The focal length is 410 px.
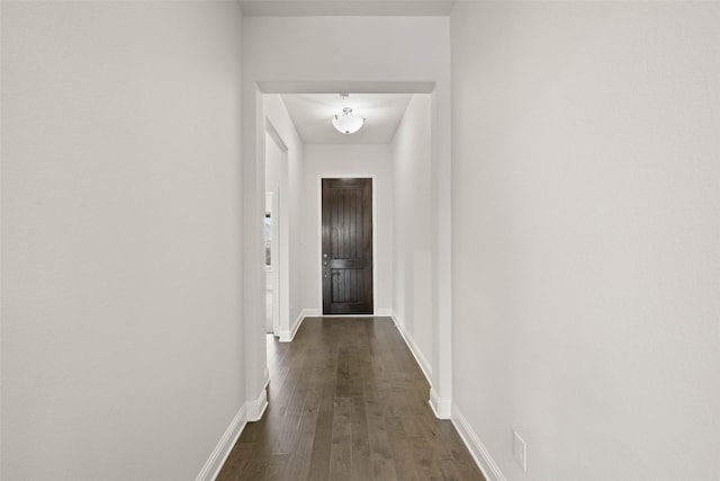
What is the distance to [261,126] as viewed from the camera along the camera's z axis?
3.01 metres

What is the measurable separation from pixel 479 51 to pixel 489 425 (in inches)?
78.8

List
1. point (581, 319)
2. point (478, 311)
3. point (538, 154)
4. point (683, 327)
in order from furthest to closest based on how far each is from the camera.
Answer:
point (478, 311)
point (538, 154)
point (581, 319)
point (683, 327)

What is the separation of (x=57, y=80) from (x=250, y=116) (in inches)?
73.0

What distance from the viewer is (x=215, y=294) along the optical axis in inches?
86.6

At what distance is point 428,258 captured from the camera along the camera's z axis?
3.78 m

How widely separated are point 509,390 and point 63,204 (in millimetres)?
1821

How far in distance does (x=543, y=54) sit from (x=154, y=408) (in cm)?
194

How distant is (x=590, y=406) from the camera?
1.24 meters

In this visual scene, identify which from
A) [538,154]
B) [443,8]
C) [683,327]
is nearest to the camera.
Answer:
[683,327]

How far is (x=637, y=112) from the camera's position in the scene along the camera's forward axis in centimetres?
104

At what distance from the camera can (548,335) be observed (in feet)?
4.88

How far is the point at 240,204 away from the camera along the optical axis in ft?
8.93

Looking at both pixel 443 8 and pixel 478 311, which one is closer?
pixel 478 311

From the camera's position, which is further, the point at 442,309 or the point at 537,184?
the point at 442,309

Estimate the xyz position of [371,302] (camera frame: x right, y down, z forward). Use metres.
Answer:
(0.19, 1.01, 6.67)

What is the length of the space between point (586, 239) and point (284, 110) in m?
4.04

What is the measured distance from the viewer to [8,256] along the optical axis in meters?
0.87

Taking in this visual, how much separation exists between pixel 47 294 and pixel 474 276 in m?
1.95

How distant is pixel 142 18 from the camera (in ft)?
4.62

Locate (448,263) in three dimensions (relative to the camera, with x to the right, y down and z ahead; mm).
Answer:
(613, 156, 2822)

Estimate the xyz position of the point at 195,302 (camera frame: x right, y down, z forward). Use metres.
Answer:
(-0.77, 0.29, 1.90)

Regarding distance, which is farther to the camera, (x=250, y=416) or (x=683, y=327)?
(x=250, y=416)
